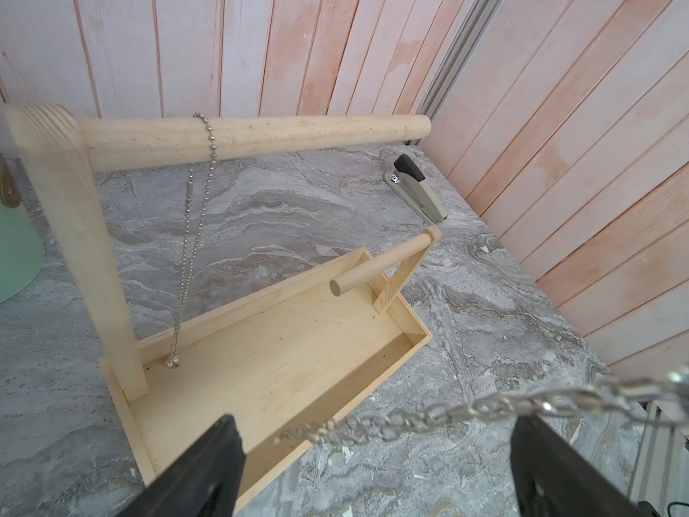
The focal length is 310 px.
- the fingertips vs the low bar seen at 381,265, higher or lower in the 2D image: lower
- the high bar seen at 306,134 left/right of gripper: left
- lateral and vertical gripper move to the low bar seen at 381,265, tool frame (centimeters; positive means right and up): (0.5, -4.8)
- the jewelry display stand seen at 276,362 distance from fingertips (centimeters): 26.3
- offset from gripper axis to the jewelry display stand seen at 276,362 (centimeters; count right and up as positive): (-10.5, -16.1)
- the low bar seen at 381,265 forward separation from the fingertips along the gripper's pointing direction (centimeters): 17.5
